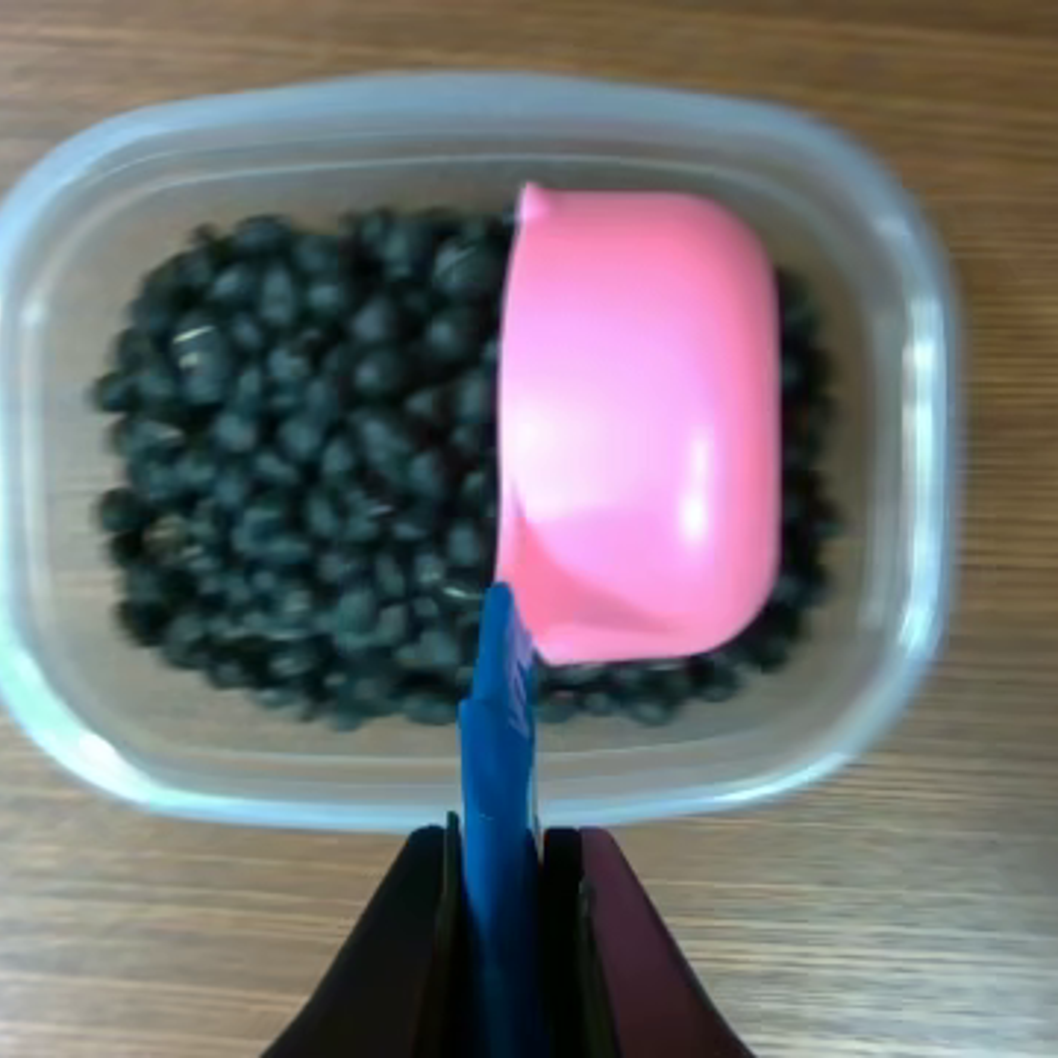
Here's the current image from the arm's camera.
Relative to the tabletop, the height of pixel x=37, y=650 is 7.2 cm.
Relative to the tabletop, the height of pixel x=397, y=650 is 5.3 cm.
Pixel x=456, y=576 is 5.5 cm above the tabletop.
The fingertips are 13.3 cm off the tabletop.
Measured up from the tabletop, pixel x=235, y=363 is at 5.3 cm.
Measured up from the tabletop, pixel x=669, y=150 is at 6.8 cm.
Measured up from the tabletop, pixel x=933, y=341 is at 7.3 cm.
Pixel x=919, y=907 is 0.0 cm above the tabletop.
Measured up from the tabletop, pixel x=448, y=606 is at 5.5 cm.
